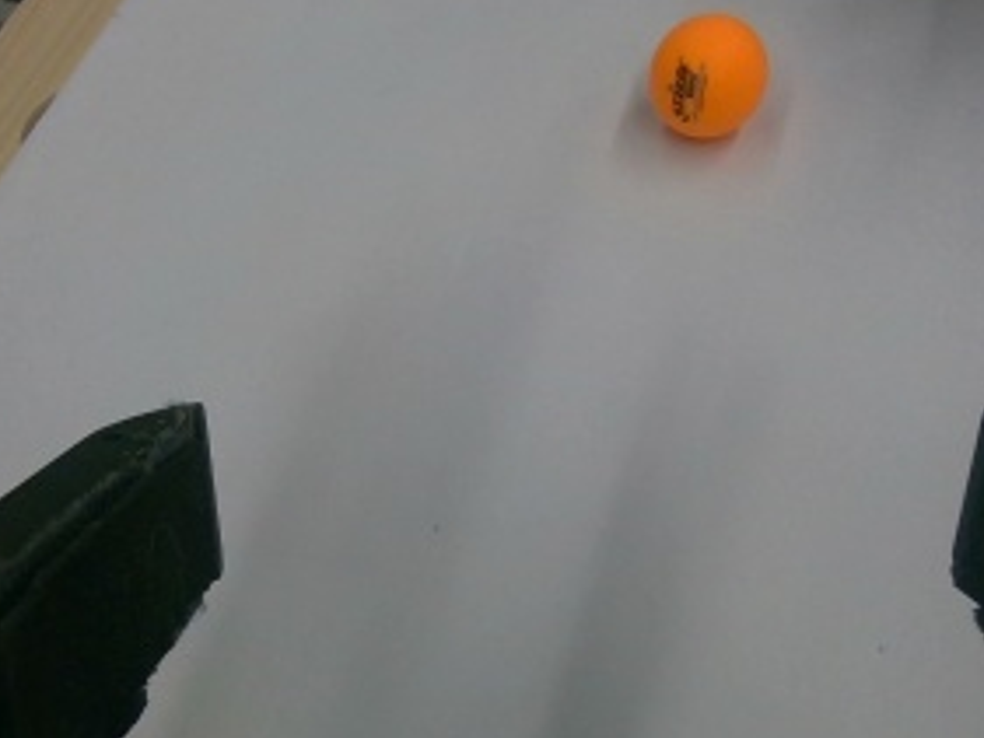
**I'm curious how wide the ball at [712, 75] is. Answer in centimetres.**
Around 3.9 cm

